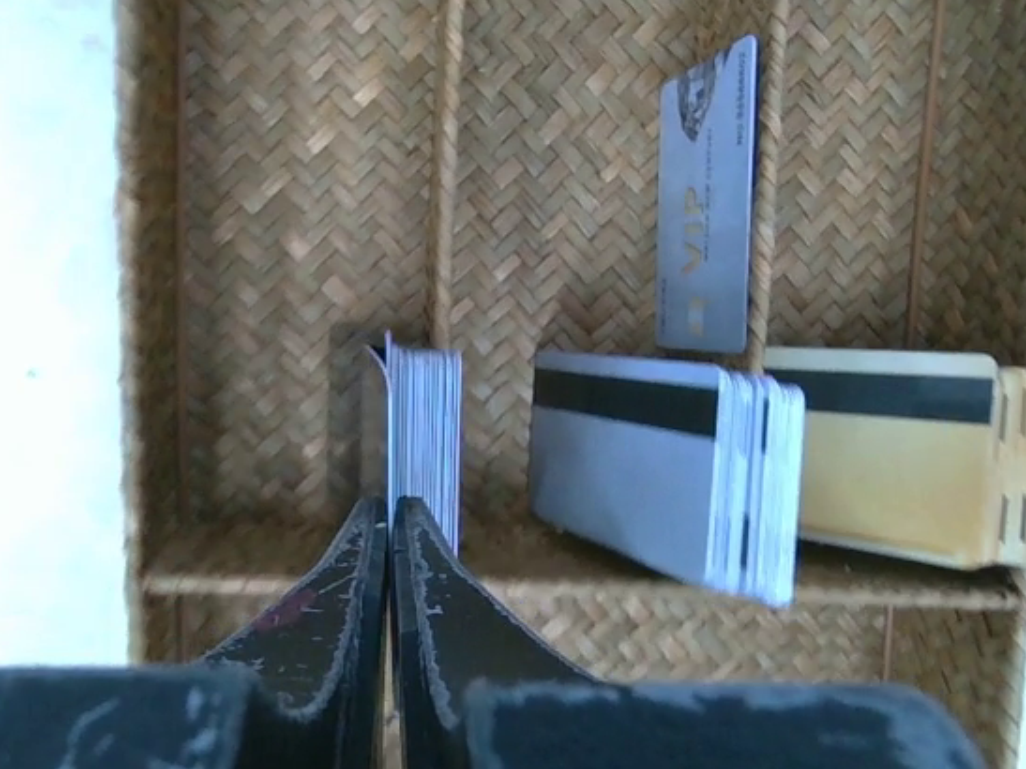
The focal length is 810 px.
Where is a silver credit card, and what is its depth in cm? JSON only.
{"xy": [709, 98], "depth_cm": 23.4}
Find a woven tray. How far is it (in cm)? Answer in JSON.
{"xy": [389, 94], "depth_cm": 26.3}
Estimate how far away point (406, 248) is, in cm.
26.8
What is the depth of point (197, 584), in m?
0.214
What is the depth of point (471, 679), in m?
0.072
